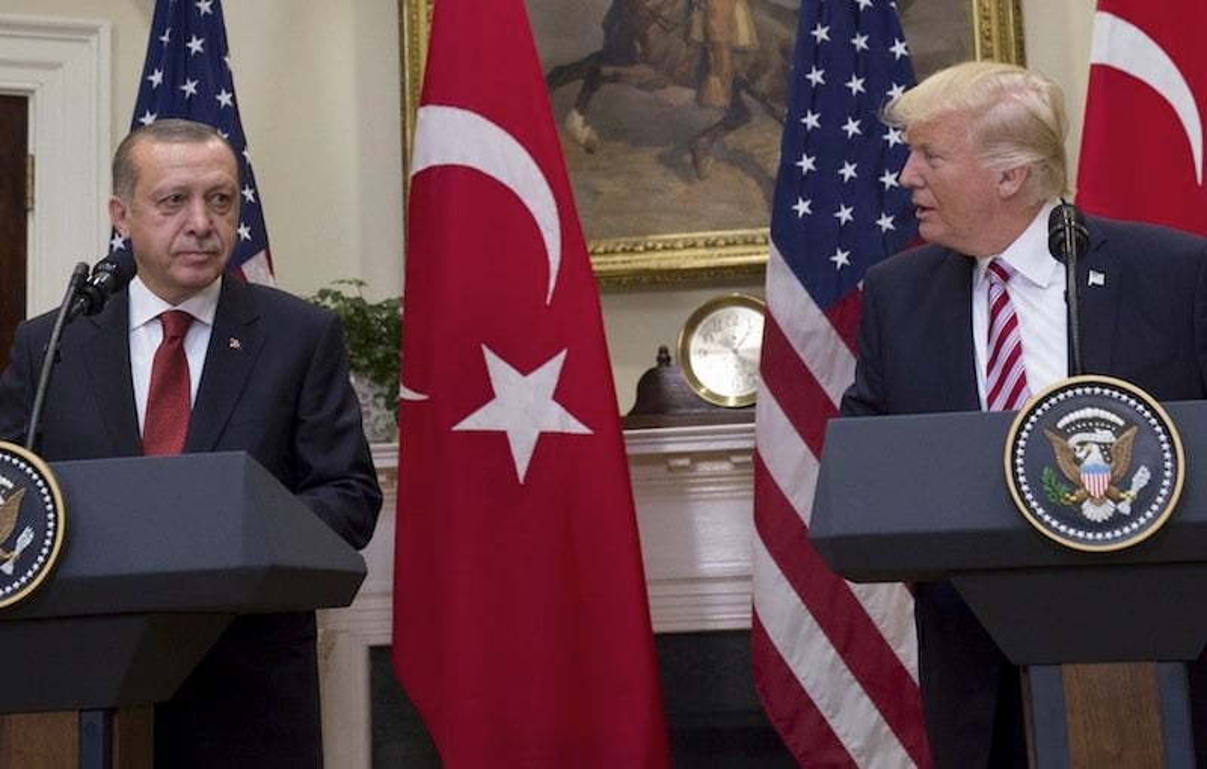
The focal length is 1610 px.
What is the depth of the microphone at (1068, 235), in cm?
215.2
